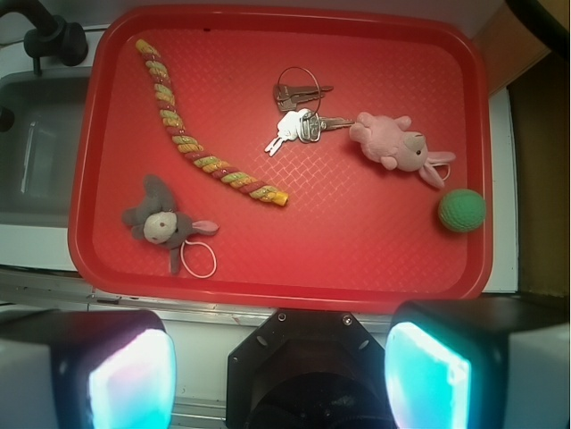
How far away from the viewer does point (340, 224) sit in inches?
About 11.4 inches from the camera.
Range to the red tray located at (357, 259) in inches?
Depth: 11.3 inches.
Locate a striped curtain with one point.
There isn't a striped curtain in this view.
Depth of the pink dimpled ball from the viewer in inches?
This image doesn't seem to have a pink dimpled ball in it.
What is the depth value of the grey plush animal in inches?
I'd say 10.1 inches.
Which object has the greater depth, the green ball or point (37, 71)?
Farther: point (37, 71)
